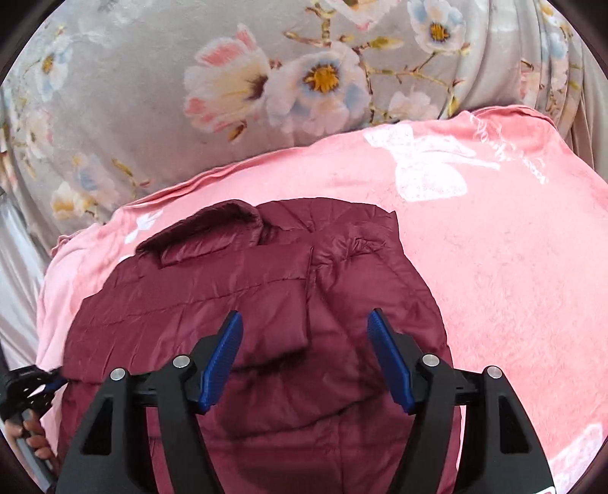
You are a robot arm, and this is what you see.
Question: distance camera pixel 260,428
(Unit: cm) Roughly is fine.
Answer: approx. 13 centimetres

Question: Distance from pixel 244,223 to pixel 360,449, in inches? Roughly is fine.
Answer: approx. 11 inches

